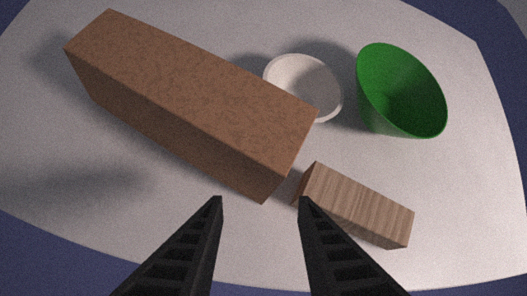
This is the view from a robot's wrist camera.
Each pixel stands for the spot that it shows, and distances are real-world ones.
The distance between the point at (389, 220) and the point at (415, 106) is 0.154 m.
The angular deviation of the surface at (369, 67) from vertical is 29 degrees.
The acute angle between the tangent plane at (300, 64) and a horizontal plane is 66 degrees.
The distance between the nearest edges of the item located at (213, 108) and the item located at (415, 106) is 0.069 m.
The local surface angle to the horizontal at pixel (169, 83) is 0 degrees.
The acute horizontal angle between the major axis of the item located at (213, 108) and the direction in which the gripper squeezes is 28 degrees.
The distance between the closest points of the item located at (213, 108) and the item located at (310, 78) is 0.014 m.
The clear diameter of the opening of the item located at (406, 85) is 0.119 m.
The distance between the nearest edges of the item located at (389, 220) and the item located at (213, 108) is 0.021 m.
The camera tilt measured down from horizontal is 64 degrees.
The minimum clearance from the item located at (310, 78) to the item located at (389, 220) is 0.034 m.
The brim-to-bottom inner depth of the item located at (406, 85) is 0.055 m.
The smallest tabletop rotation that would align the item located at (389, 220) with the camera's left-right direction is 25 degrees.
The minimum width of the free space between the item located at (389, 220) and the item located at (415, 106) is 0.059 m.
